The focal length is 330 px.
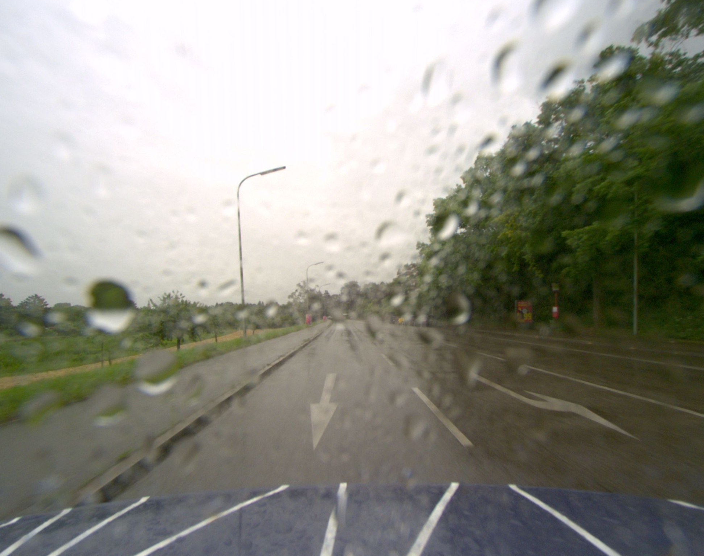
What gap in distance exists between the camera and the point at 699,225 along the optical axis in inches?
740

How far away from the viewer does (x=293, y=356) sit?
42.5ft

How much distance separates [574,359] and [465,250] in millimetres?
18179

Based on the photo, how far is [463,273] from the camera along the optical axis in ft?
99.2

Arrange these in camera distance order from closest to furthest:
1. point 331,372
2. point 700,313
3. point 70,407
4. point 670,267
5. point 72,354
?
point 70,407, point 331,372, point 700,313, point 670,267, point 72,354

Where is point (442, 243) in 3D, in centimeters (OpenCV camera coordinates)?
(796, -294, 3010)

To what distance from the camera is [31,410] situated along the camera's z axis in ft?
15.1

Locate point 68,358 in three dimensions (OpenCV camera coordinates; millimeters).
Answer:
(-30762, 8743, 34171)

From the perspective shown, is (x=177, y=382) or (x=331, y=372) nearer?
(x=177, y=382)

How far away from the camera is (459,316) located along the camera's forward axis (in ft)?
149

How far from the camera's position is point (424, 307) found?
163 feet

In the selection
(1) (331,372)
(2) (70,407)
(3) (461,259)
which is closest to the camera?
(2) (70,407)

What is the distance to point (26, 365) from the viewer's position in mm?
28855

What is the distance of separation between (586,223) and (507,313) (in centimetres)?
1329

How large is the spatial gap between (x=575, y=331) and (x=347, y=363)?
16.9 meters

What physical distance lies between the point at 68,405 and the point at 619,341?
2102cm

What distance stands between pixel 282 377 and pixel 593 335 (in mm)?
18465

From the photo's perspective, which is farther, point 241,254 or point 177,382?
point 241,254

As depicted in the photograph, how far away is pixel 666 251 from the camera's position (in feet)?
64.2

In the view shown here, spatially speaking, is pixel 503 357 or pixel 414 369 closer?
pixel 414 369

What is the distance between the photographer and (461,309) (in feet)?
135

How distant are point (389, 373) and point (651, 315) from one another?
17119 mm

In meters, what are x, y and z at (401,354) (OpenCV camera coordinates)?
(1.94, 3.06, 12.93)
